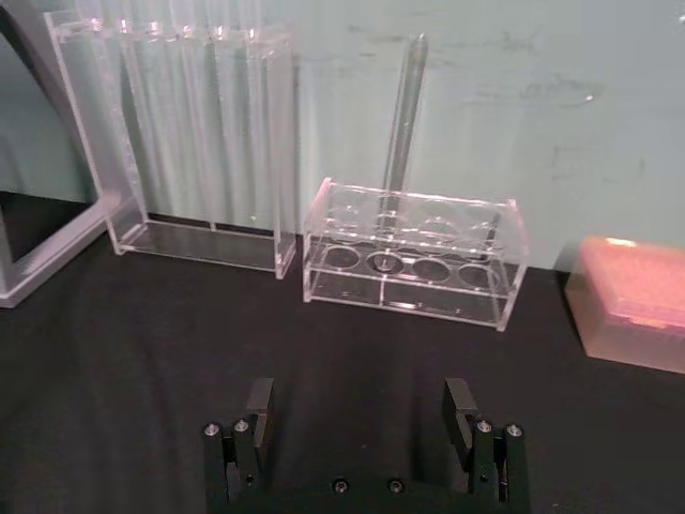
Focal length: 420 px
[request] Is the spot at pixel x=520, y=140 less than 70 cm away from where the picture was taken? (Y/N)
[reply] Y
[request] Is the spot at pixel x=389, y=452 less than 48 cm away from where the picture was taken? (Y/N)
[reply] Y
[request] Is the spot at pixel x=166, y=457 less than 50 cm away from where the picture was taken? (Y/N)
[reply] Y
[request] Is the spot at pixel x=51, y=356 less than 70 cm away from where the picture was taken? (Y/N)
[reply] Y
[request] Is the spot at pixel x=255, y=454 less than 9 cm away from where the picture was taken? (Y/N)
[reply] N
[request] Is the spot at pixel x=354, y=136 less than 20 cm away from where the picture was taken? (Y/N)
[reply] N
